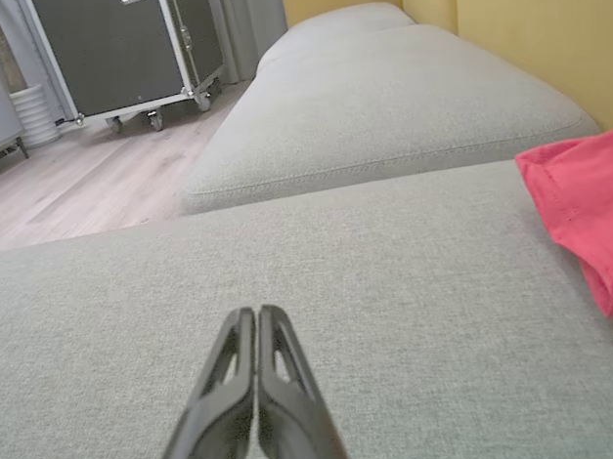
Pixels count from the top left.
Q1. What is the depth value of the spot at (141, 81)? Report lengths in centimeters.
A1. It's about 260.0 centimeters away.

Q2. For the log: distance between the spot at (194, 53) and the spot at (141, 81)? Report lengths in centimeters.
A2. It's about 34.4 centimeters.

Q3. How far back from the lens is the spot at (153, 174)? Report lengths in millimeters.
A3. Maybe 1983 millimeters.

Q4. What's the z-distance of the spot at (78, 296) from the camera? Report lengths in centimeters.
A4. 33.1 centimeters, roughly.

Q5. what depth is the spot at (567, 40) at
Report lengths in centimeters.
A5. 74.6 centimeters or so.

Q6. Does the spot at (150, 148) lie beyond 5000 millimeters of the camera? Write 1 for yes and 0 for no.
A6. 0

